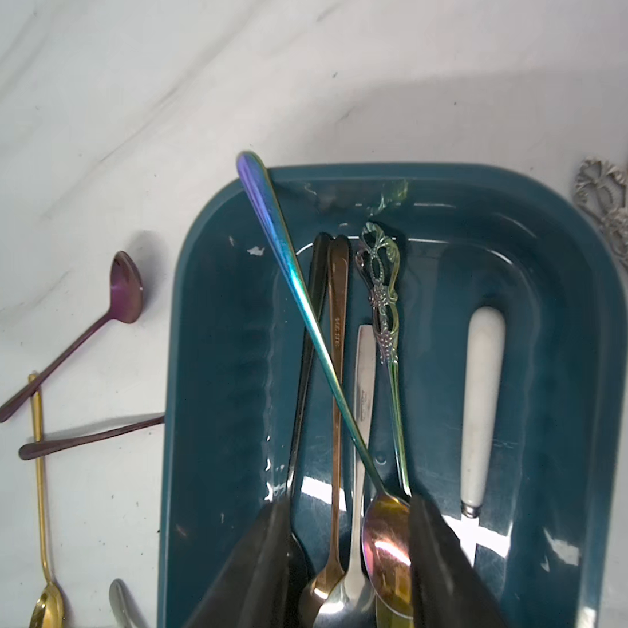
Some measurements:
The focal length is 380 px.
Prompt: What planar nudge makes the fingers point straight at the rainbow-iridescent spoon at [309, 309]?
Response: Left: 1.7 cm / up: 1.5 cm.

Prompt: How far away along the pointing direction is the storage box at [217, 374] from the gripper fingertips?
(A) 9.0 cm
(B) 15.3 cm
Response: (A) 9.0 cm

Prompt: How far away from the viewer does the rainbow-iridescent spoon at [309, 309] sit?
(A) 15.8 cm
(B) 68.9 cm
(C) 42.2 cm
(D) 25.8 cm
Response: (A) 15.8 cm

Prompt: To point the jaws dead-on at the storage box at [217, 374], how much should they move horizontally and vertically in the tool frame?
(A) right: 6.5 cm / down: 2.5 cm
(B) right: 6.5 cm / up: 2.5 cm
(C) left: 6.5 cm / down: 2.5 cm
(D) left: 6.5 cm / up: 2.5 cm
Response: (C) left: 6.5 cm / down: 2.5 cm

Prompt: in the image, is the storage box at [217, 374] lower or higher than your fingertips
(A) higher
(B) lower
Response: (A) higher

